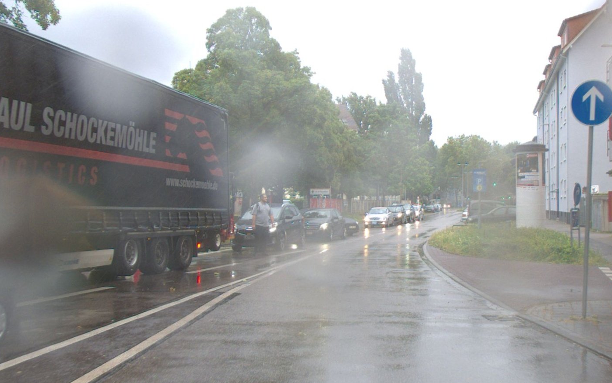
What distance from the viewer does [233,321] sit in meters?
9.14

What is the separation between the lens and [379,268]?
17.1 metres

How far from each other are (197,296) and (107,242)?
384 cm

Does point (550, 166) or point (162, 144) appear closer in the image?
point (550, 166)

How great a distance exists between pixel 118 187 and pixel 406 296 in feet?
19.9

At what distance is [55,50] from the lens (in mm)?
12390

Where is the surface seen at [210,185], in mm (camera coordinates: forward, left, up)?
(18724, 2482, 150)

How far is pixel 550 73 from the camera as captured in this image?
31.0 ft

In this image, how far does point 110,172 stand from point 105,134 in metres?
0.70

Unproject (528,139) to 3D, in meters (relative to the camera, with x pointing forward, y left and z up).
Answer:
(9.63, -3.09, 0.69)

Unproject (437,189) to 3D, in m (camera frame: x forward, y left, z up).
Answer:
(9.84, -1.85, 0.03)

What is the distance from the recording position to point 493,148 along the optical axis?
9.69 meters

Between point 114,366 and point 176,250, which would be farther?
point 176,250

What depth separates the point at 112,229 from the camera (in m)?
14.1

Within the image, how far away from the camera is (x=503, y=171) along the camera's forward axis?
9687mm

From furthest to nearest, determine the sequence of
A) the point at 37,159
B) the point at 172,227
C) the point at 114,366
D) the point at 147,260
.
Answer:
the point at 172,227 > the point at 147,260 > the point at 37,159 > the point at 114,366

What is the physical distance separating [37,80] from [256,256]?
43.5 feet

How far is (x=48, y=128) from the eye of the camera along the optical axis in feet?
39.4

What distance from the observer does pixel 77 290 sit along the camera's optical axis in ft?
40.5

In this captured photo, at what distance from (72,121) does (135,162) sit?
229cm

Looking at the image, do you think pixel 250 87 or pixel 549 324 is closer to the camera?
pixel 549 324

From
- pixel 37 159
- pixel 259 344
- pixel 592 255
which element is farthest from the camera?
pixel 592 255

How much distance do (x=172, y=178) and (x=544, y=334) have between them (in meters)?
9.88
